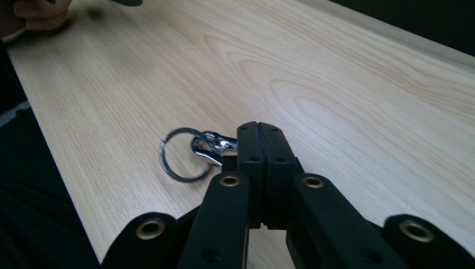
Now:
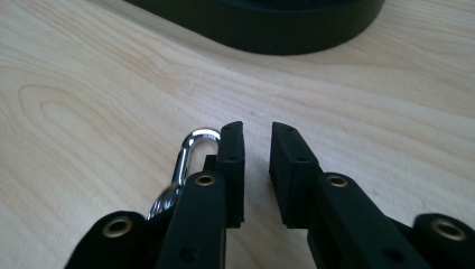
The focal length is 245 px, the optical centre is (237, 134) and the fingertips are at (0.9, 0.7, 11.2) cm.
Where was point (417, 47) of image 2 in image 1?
out of view
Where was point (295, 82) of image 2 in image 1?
out of view
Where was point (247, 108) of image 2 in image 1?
out of view
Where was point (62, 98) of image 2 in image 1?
[314, 95]
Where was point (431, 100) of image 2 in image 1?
out of view
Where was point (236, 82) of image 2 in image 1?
out of view
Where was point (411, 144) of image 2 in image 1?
out of view
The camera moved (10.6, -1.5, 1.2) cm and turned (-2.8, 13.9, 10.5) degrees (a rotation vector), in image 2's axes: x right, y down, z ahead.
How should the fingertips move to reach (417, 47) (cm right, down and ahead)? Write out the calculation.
In image 1: out of view, so can't triangulate
Depth by eye: about 14.6 cm
Right of the camera: about 10.9 cm
Down from the camera: about -5.2 cm
From the fingertips = (right, down, depth) - fingertips = (10.9, -5.2, 14.6) - (0.9, 0.7, 11.2) = (10.0, -5.9, 3.4) cm
Between the fingers? no
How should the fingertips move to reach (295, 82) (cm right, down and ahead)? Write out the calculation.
In image 1: out of view, so can't triangulate
Depth by eye: about 13.8 cm
Right of the camera = (x - centre x) * depth / focal length = (295 - 237) * 13.8 / 245 = 3.3 cm
Down from the camera = (y - centre y) * depth / focal length = (82 - 134) * 13.8 / 245 = -2.9 cm
From the fingertips = (right, down, depth) - fingertips = (3.3, -2.9, 13.8) - (0.9, 0.7, 11.2) = (2.4, -3.6, 2.6) cm
Between the fingers? no
